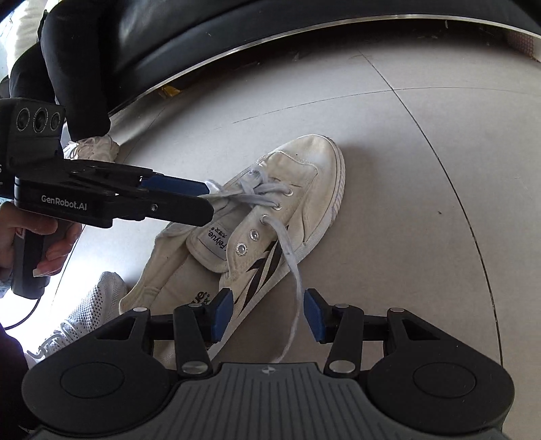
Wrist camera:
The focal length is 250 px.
Range to the sneaker at (x=304, y=190)? (in cm) roughly 19.7 cm
From the camera, how far is the spot at pixel (x=425, y=150)? (in cm) roughly 22.5 cm
Would the spot at pixel (x=225, y=92) be farther from the viewpoint than the spot at pixel (x=409, y=244)? yes
Check which of the spot at pixel (x=327, y=206) and the spot at pixel (x=135, y=312) is farther from the camera. the spot at pixel (x=327, y=206)
What is the true 3D distance from the spot at pixel (x=184, y=260) to the sneaker at (x=304, y=190)? (in cm) roughly 11.1 cm
